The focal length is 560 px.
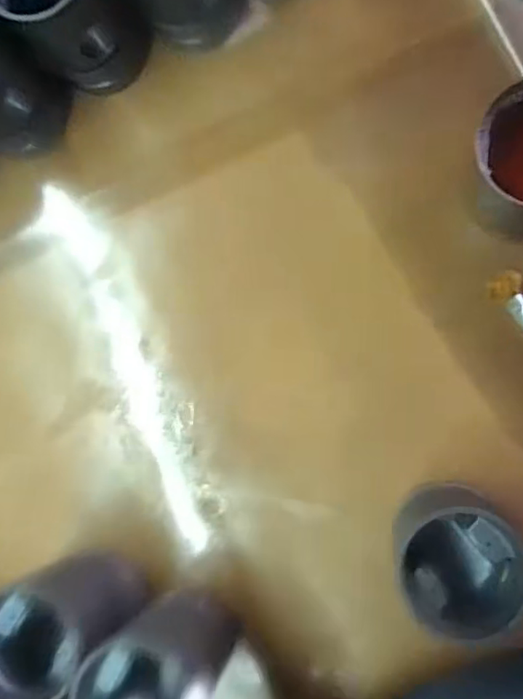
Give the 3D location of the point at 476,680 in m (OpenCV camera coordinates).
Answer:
(0.166, 0.254, 0.407)

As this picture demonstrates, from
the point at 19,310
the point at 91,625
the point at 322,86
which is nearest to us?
the point at 91,625

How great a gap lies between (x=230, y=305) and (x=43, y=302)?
189 millimetres

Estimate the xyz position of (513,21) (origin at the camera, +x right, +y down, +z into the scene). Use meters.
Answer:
(0.223, -0.287, 0.484)

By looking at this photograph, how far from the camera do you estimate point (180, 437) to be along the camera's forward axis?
510 mm

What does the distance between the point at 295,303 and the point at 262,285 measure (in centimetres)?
3.3

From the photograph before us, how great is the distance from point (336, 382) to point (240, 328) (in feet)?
0.32

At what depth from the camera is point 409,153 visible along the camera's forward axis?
0.48 m

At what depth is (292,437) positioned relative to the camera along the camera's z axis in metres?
0.50

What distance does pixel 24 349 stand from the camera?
22.14 inches

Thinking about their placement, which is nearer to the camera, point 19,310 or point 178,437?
point 178,437

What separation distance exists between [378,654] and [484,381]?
0.793ft

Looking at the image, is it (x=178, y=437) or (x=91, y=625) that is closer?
(x=91, y=625)

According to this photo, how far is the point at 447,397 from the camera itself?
0.47m

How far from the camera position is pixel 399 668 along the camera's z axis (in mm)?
430

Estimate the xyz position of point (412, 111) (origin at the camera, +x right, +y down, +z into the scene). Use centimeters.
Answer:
(13.3, -20.7, 48.7)

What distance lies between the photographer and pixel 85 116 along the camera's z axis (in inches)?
22.03

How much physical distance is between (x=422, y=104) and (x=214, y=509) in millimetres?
400

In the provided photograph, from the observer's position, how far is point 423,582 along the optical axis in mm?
378

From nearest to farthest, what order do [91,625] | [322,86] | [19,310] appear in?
[91,625], [322,86], [19,310]

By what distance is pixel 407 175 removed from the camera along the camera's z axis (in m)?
0.48

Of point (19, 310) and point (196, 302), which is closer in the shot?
point (196, 302)

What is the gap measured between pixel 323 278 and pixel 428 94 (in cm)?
18.4
